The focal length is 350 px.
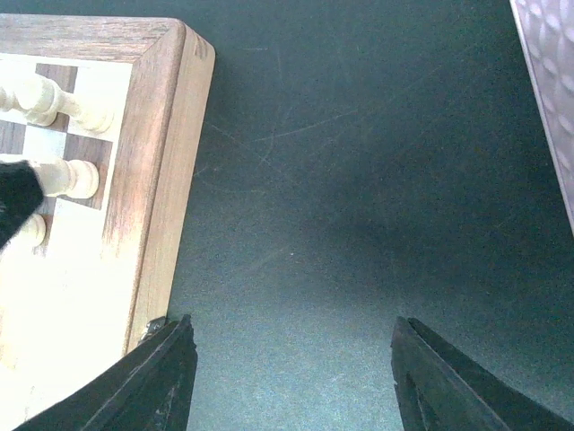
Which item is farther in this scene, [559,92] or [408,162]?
[408,162]

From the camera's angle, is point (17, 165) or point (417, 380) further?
point (17, 165)

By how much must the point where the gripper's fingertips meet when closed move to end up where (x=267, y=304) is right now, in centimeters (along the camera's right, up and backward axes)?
(-0.9, -0.4, -5.3)

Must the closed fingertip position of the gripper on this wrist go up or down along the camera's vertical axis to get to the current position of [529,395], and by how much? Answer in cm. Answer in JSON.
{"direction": "down", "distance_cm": 2.5}

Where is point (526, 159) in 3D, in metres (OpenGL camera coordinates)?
(0.080, 0.019, -0.114)

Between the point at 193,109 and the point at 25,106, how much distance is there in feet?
0.200

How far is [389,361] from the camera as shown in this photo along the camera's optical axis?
12.9cm

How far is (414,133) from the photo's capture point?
127 mm

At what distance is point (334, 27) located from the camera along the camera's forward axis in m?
0.139

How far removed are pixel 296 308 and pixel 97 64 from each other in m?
0.138

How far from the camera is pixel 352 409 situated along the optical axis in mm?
134

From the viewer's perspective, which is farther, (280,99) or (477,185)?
(280,99)

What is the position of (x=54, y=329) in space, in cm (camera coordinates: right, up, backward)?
(-10.8, -5.3, -16.3)

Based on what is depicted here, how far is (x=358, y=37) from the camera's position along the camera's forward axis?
0.136m

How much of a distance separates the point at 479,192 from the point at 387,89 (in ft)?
0.164

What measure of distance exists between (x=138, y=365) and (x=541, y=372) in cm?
12.1

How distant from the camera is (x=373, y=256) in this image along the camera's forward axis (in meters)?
0.132

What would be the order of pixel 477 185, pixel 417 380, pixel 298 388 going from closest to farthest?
pixel 417 380
pixel 477 185
pixel 298 388

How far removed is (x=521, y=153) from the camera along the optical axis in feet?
0.376

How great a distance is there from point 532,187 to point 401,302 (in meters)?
0.058

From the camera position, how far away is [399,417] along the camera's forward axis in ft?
0.419

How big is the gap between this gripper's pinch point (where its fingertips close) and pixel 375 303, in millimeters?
48

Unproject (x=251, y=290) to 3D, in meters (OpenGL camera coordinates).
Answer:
(-0.014, -0.032, -0.151)

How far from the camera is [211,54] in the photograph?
156 mm

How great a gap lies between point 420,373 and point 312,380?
75 mm

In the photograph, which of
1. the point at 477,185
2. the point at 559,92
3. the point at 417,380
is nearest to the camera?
the point at 417,380

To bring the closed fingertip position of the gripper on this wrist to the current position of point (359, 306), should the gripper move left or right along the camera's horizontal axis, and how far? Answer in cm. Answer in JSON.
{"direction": "right", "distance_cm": 2.6}
